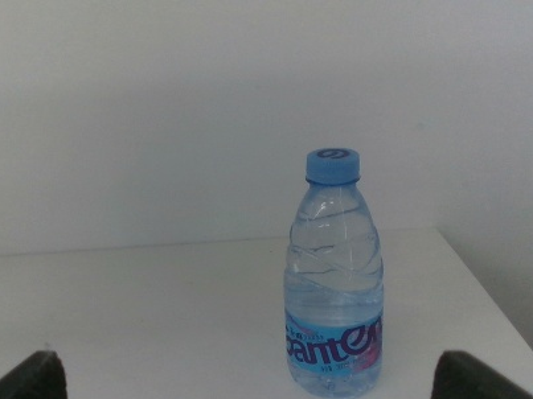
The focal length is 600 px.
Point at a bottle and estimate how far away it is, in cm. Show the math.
Pixel: (336, 268)
Opposite edges: (333, 149), (333, 397)
Size in the image = 397 − 149 = 248 px
Actual size ≈ 16.6 cm
Depth = focal length × actual size ÷ size in the image = 600 × 16.6 ÷ 248 = 40.2 cm
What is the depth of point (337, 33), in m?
0.57
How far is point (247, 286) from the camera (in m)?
0.57
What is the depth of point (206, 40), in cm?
57.7
